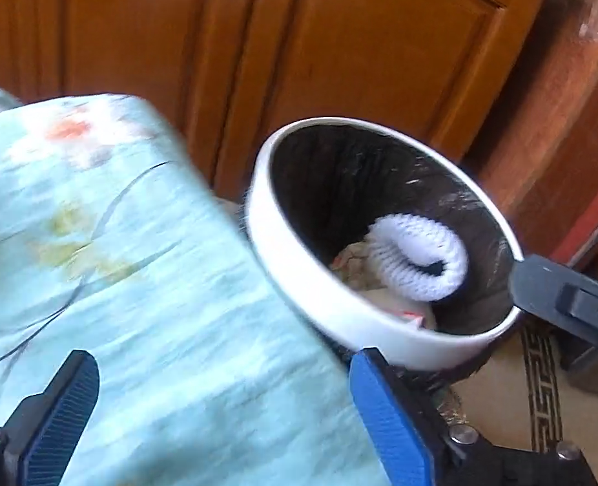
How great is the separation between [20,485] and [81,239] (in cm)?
15.5

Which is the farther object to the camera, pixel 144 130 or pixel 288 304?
pixel 144 130

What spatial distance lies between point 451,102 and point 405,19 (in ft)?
0.548

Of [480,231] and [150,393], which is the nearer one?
[150,393]

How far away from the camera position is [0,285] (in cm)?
15.3

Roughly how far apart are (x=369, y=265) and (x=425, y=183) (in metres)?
0.085

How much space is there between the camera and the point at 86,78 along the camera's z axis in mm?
701

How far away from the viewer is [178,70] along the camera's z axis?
67.7 centimetres

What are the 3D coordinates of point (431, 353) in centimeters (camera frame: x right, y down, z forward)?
(6.6, 5.2, 18.4)

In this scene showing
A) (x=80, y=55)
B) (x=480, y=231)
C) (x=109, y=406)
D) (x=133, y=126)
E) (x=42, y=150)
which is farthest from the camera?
(x=80, y=55)

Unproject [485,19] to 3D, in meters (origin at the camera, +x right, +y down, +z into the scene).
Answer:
(0.321, -0.355, 0.534)

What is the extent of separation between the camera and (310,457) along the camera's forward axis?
0.148m

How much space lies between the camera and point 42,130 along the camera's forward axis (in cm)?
23.6

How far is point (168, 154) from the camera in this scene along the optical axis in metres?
0.262

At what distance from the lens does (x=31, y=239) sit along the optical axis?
0.176 metres

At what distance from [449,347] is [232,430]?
0.352 ft

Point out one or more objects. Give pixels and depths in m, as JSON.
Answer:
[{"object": "pale blue flowered tablecloth", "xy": [154, 324], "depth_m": 0.168}]

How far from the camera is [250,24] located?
1.982ft
